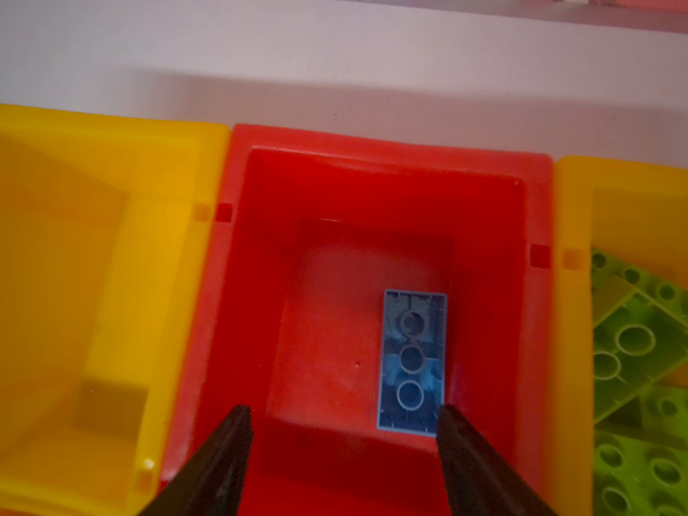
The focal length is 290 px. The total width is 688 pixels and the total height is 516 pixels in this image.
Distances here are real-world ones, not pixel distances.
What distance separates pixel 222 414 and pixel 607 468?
0.541 ft

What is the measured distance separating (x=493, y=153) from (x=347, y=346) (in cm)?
11.9

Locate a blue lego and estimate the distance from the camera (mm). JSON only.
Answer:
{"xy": [412, 362], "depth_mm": 146}

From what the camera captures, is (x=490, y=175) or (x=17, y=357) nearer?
(x=490, y=175)

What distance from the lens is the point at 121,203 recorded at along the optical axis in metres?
0.195

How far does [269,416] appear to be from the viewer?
0.167 meters

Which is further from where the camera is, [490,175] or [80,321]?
[80,321]

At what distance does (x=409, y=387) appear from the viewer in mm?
144

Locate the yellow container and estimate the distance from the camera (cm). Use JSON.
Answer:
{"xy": [77, 121], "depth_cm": 12.1}

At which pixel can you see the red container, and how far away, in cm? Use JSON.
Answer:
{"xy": [388, 148], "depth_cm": 10.7}

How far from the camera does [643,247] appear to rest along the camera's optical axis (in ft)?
0.438

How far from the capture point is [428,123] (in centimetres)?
19.2

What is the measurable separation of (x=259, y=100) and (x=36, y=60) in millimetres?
191

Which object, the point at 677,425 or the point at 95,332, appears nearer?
the point at 677,425

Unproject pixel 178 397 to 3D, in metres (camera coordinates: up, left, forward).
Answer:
(-0.045, 0.057, 0.099)

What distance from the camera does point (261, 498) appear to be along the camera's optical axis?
5.62 inches

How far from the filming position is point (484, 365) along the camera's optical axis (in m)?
0.118

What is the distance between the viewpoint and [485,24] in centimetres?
20.0

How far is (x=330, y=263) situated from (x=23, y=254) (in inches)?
6.44

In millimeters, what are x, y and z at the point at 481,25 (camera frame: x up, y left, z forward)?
(150, -95, 200)
